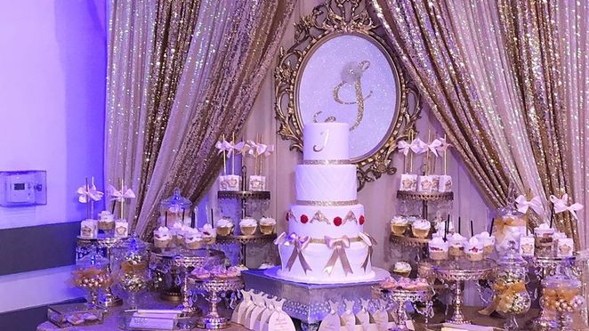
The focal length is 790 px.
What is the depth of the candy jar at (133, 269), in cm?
329.9
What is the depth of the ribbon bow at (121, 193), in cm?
341.6
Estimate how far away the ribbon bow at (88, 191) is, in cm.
340.2
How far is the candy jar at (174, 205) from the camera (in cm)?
337.5
